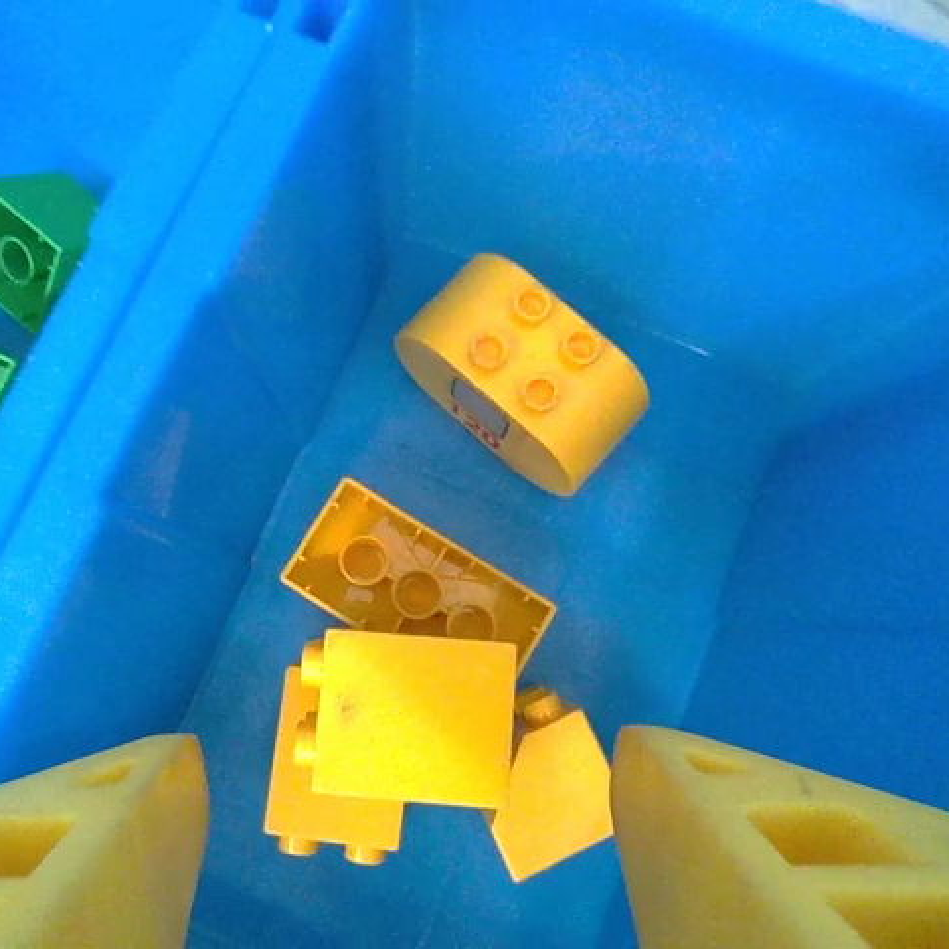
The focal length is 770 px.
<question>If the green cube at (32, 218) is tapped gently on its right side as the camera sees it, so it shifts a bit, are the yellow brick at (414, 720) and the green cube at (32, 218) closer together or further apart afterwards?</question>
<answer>further apart</answer>
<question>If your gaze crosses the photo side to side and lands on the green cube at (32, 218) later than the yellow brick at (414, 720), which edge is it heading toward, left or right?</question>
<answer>left</answer>
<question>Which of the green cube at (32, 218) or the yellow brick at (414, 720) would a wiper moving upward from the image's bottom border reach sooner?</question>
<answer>the yellow brick</answer>
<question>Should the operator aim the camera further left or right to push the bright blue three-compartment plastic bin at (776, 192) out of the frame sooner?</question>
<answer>left</answer>
